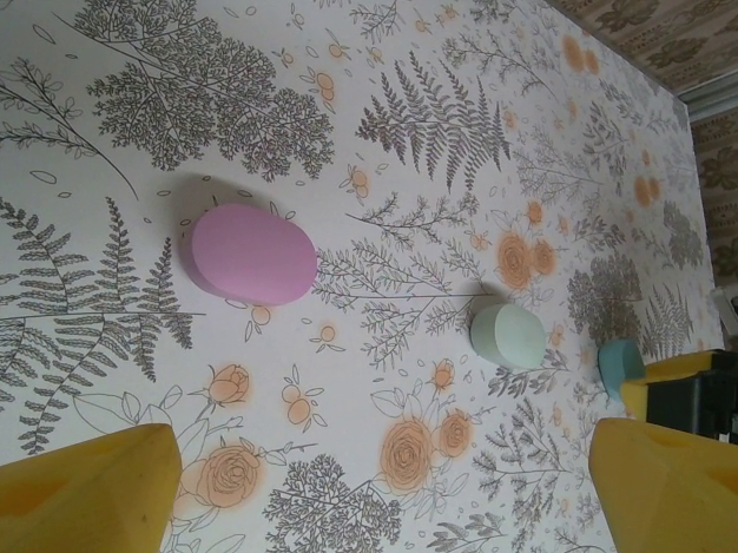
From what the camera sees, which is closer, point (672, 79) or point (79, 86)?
point (79, 86)

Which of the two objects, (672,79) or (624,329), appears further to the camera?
(672,79)

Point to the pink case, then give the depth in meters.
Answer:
[254,254], 0.202 meters

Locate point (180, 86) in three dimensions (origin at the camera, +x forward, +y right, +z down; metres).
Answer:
(0.217, -0.089, -0.090)

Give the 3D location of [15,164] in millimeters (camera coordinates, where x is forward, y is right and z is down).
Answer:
(175, -134, -43)

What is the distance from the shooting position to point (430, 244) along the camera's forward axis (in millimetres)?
305

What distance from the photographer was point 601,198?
0.466 meters

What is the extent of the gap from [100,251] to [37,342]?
0.041 m

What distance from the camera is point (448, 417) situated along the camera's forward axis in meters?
0.293

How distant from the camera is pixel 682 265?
57.9cm

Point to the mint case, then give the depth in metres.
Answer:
(508, 335), 0.302 metres

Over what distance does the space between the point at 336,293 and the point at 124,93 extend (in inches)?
5.41

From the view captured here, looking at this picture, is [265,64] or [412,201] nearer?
[265,64]

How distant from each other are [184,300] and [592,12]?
22.50 inches

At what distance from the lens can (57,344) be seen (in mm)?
175

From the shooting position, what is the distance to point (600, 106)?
49.6 cm

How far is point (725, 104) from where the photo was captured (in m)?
0.691

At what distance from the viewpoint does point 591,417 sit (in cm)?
39.7

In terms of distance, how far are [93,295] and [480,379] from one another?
0.780 feet
